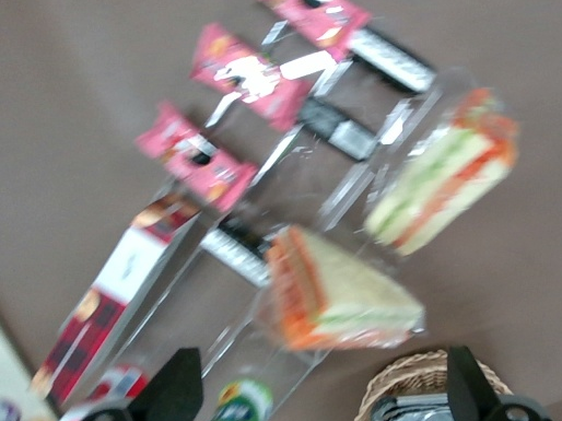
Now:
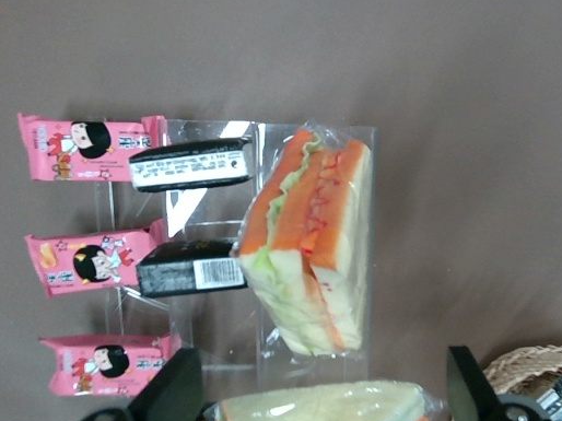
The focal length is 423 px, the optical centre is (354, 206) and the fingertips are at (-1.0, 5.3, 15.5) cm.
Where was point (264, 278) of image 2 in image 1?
[447, 144]
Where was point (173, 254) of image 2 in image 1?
[331, 107]
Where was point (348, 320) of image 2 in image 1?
[444, 219]
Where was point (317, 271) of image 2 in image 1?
[490, 163]
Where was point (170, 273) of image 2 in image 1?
[319, 118]
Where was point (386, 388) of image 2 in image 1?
[402, 293]
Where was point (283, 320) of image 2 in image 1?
[406, 190]
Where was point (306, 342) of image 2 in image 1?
[387, 222]
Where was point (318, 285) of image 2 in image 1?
[472, 174]
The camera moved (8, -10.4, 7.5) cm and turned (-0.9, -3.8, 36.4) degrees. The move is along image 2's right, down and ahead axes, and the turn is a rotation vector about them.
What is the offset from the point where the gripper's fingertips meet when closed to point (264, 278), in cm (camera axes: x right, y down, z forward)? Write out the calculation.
In image 1: (447, 144)
Lens distortion: small
With the camera's turn undone = (447, 144) rotated by (0.9, 3.8, -36.4) degrees = (417, 84)
Shift in y = 84 - 278 = -194 px
Pixels from centre = 84 - 206 = -122 px
Depth = (focal length × move down - pixels from centre × move ahead) / shift = (423 × (-10.4) - (-122) × 7.5) / (-194) = (-4399.2 - (-915)) / (-194) = -3484.2 / (-194) = 18.0 cm
Right of the camera = (x - centre x) × depth / focal length = (264 - 354) × 18.0 / 423 = -3.8 cm
Down from the camera = (y - centre y) × depth / focal length = (278 - 206) × 18.0 / 423 = 3.1 cm
Offset = (right, down, depth) - fingertips = (-3.8, 3.1, 18.0) - (-1.0, 5.3, 15.5) = (-2.8, -2.2, 2.5) cm
Would closing now pinch that exact spot? no
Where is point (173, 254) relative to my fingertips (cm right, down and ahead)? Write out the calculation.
In image 1: (331, 107)
Lens distortion: small
With the camera's turn undone = (331, 107) rotated by (0.9, 3.8, -36.4) degrees = (301, 125)
Shift in y = 125 - 254 = -129 px
Pixels from centre = 125 - 206 = -81 px
Depth = (focal length × move down - pixels from centre × move ahead) / shift = (423 × (-10.4) - (-81) × 7.5) / (-129) = (-4399.2 - (-607.5)) / (-129) = -3791.7 / (-129) = 29.4 cm
Right of the camera = (x - centre x) × depth / focal length = (173 - 354) × 29.4 / 423 = -12.6 cm
Down from the camera = (y - centre y) × depth / focal length = (254 - 206) × 29.4 / 423 = 3.3 cm
Offset = (right, down, depth) - fingertips = (-12.6, 3.3, 29.4) - (-1.0, 5.3, 15.5) = (-11.6, -2.0, 13.9) cm
Would closing now pinch that exact spot? no
